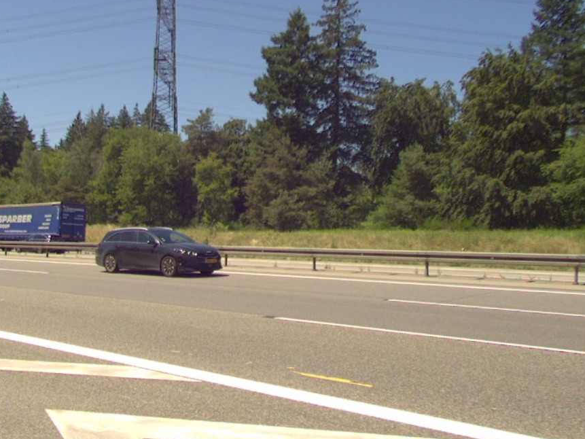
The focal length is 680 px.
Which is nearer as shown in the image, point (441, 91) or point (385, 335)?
point (385, 335)

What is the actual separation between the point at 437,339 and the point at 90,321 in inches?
216

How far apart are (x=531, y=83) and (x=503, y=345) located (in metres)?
60.9

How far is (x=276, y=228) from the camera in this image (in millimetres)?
69922

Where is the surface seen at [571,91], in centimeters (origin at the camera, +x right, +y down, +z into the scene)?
(2541, -1154, 6801)

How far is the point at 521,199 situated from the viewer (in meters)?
61.5

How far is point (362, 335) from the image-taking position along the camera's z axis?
985 cm

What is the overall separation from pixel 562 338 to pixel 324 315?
394cm

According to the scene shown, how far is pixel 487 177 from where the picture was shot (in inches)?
2655

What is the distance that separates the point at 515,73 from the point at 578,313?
5630 centimetres

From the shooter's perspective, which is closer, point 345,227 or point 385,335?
point 385,335

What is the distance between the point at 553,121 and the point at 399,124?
1914cm

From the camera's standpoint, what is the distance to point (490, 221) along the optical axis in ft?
205

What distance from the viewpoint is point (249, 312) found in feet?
41.5

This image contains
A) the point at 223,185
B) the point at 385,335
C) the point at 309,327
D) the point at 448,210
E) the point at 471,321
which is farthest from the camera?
the point at 223,185

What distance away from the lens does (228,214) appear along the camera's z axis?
77.0 meters

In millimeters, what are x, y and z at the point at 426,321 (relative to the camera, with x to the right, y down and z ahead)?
(2138, 1621, 11666)

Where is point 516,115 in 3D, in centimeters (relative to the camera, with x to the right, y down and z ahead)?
(1951, -902, 6450)

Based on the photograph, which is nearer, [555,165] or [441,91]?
[555,165]

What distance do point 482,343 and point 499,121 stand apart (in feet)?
187

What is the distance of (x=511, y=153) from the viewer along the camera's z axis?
64.9 m

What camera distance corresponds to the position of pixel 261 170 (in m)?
77.4

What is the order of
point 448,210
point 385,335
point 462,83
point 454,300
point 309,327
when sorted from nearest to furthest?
point 385,335 → point 309,327 → point 454,300 → point 448,210 → point 462,83
